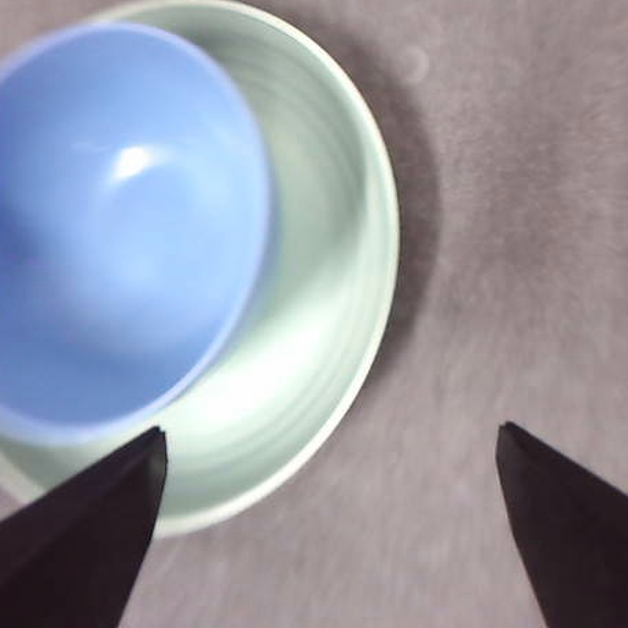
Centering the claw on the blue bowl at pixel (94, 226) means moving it 4.1 in left and 0.1 in up.
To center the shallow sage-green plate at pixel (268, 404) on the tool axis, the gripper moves 1.0 in left and 2.1 in down.
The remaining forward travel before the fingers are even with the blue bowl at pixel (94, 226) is 6.3 in.
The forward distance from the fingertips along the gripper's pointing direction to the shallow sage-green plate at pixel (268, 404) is 4.1 in.
